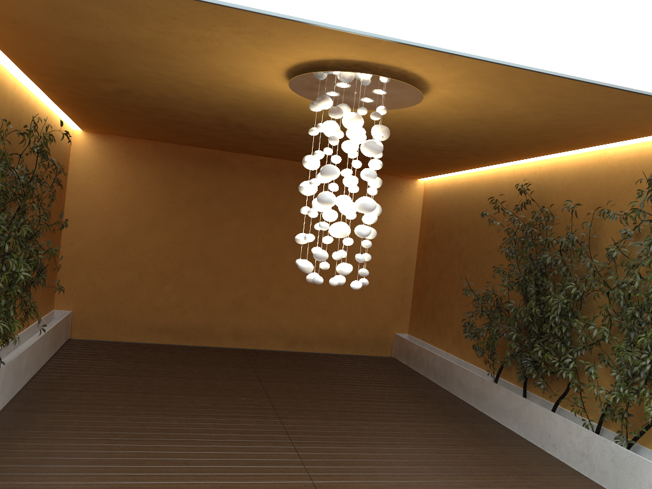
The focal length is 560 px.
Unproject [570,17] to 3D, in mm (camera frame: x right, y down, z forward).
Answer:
(1531, -1419, 3531)

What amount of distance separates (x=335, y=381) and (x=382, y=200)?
10.8ft

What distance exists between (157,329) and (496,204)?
17.0 ft

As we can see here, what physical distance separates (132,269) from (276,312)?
227 centimetres

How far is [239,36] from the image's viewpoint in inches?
136

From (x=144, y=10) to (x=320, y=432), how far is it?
12.7 feet

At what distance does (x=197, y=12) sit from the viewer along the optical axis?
3.15 m

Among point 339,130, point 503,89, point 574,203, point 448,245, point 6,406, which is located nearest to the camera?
point 503,89

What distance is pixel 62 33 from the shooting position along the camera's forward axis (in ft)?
12.4

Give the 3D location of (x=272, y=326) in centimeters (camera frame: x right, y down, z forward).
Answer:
(-84, 130, 891)

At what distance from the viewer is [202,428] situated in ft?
16.7

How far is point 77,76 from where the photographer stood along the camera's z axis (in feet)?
16.2

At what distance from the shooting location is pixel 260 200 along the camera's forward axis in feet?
28.8

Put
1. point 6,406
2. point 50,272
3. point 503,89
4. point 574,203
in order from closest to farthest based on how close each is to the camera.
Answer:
point 503,89
point 6,406
point 574,203
point 50,272

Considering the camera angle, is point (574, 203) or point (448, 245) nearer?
point (574, 203)

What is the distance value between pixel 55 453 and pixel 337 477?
2130mm

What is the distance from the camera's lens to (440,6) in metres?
3.30

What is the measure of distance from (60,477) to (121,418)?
1.27 m

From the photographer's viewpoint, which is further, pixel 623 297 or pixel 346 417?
pixel 346 417

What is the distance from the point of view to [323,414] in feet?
19.2

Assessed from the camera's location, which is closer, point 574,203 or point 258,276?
point 574,203

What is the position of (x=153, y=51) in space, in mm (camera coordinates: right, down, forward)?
(-1211, -1355, 3971)

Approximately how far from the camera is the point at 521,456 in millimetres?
5253
